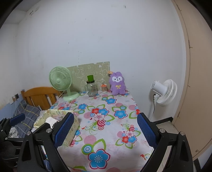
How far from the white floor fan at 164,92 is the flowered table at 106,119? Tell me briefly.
0.610 metres or so.
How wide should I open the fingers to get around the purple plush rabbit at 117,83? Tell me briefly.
I'd estimate 0.130 metres.
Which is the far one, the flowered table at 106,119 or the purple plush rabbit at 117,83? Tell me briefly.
The purple plush rabbit is farther.
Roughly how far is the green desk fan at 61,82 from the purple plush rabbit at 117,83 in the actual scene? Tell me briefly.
Straight line: 0.470 metres.
